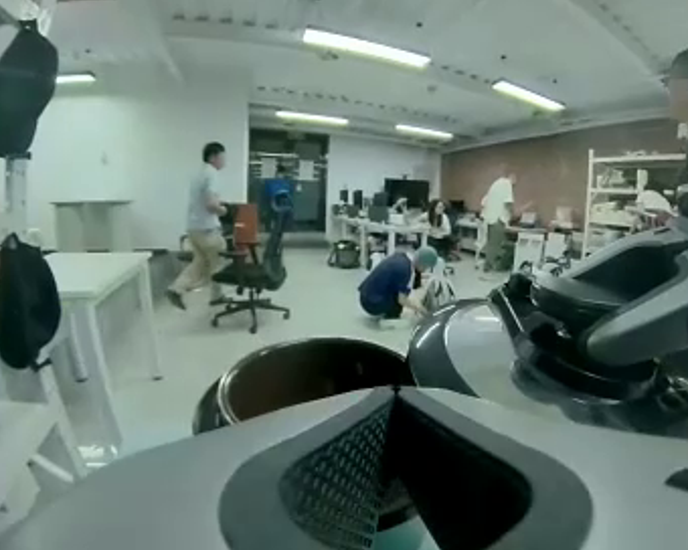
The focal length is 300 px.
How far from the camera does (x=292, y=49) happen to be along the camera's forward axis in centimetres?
279.9

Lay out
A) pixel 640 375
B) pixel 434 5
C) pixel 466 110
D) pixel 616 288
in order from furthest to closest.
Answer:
pixel 466 110 → pixel 434 5 → pixel 616 288 → pixel 640 375

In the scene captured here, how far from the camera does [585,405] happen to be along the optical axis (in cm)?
14.4

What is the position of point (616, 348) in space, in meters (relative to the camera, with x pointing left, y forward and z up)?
(-0.141, 0.124, -0.044)

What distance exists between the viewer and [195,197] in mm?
2742

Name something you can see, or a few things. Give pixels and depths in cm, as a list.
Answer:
- lifted lid [456, 346]: 19.8 cm
- pot [302, 373]: 42.0 cm

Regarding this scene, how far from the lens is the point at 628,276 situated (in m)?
0.17

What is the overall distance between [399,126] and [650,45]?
12.758ft

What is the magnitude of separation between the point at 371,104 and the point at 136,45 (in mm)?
3607

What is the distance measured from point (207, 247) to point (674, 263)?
3152 millimetres

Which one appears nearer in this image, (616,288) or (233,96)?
(616,288)

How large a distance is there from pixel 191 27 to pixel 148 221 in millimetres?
2402

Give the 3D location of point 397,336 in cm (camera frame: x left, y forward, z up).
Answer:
(-43.5, 250.8, -51.8)

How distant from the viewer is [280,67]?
355.7cm

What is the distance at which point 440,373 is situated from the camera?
18.2 cm

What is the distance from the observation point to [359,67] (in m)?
3.41

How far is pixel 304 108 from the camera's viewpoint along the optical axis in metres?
4.62

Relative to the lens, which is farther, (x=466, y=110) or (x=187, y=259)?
(x=466, y=110)
